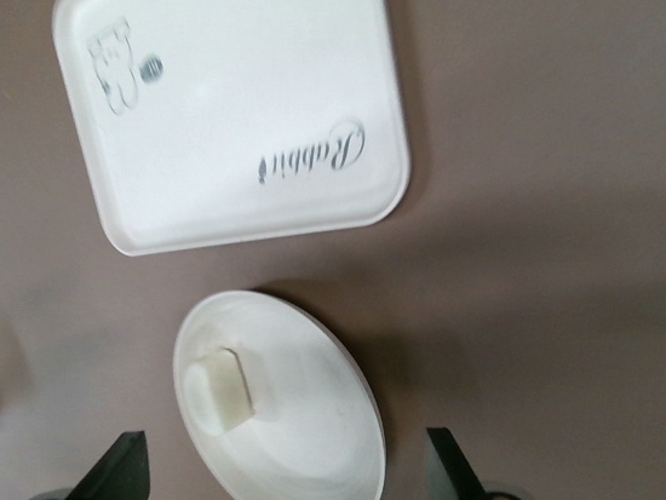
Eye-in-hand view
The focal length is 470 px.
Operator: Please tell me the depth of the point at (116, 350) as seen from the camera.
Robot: 48.8 cm
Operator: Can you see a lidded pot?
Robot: No
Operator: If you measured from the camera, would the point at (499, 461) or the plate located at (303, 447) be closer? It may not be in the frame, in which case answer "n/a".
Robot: The point at (499, 461)
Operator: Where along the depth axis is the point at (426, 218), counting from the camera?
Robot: 26.9 cm
